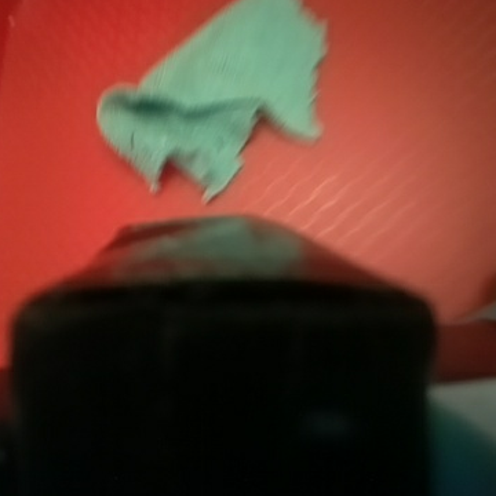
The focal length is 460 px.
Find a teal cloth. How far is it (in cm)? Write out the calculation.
Position in the image: (245, 69)
Edges: (135, 169), (324, 34)
Apparent size = √((324 - 135)² + (169 - 34)²) = 232 px
True size ≈ 13.0 cm
Distance = focal length · true size / apparent size = 460 · 13.0 / 232 = 25.8 cm
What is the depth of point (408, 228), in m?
0.231
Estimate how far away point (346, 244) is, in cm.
23.6
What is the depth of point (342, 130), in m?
0.244
